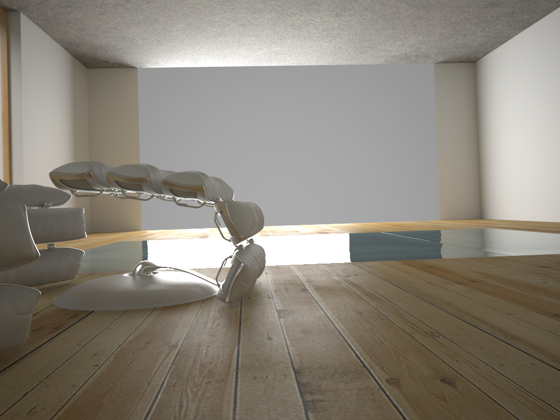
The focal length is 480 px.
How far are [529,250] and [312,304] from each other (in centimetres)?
179

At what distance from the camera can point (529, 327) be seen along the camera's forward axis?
104cm

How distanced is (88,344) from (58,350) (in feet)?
0.20

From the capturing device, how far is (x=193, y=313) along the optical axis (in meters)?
1.30

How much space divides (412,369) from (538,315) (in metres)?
0.52

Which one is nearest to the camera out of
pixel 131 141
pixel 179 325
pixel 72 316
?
pixel 179 325

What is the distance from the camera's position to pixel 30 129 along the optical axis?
17.4 ft

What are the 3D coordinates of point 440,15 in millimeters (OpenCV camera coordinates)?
(1863, -2094, 5626)

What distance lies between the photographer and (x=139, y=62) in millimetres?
7041

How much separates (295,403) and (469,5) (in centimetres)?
567

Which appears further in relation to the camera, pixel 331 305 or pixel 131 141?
pixel 131 141

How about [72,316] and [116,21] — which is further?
[116,21]

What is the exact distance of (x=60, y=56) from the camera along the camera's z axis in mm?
6222

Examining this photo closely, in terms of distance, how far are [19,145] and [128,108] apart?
2.34 m

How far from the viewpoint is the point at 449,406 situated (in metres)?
0.65

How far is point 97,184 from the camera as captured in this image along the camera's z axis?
1407mm

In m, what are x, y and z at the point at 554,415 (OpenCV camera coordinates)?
(0.35, 0.28, 0.61)

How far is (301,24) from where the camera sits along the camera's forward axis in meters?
5.79

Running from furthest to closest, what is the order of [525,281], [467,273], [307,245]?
1. [307,245]
2. [467,273]
3. [525,281]

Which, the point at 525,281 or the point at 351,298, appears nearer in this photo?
the point at 351,298

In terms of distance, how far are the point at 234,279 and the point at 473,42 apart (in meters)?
6.41

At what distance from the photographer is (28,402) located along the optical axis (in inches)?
28.0

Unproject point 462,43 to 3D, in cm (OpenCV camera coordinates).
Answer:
(251, -209, 666)
